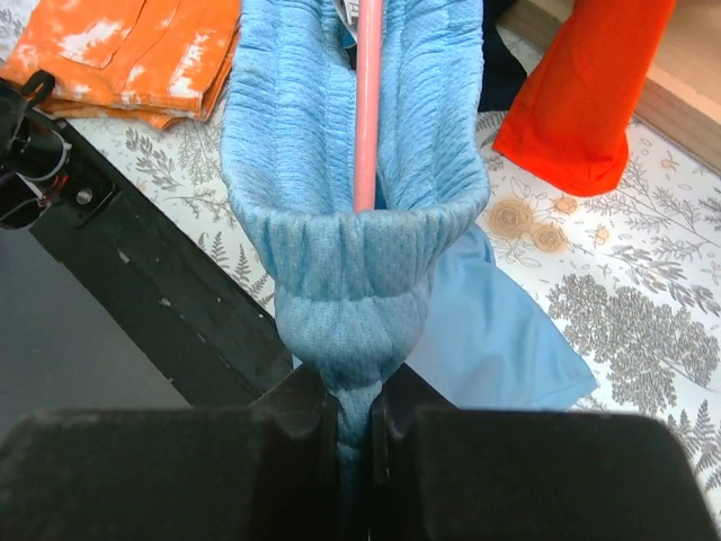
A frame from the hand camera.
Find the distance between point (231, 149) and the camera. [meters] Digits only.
0.098
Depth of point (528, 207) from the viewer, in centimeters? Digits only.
44.6
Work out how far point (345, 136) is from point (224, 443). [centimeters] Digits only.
9.5
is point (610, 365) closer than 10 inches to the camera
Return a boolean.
False
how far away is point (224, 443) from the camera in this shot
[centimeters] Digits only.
3.3
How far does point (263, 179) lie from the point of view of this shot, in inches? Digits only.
3.9
